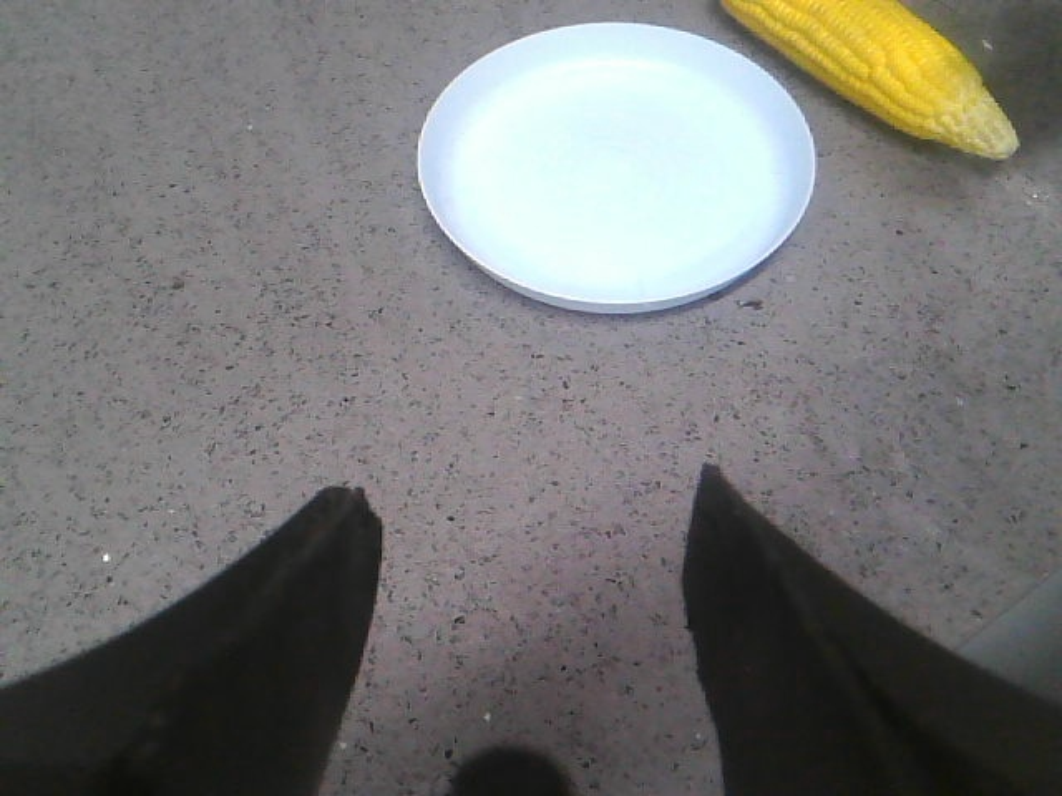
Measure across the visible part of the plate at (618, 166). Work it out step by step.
Physical size ≈ 18.1 cm
Opposite edges: (418, 168), (813, 168)
Size in the image = 813 - 418 = 395 px
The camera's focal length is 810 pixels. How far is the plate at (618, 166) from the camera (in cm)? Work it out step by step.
Depth = focal length · physical size / size in the image = 810 · 18.1 / 395 = 37.1 cm
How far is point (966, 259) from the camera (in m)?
0.363
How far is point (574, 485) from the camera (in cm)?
31.0
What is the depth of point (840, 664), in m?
0.077
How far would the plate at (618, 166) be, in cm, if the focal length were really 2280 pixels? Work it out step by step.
Depth = focal length · physical size / size in the image = 2280 · 18.1 / 395 = 104.5 cm
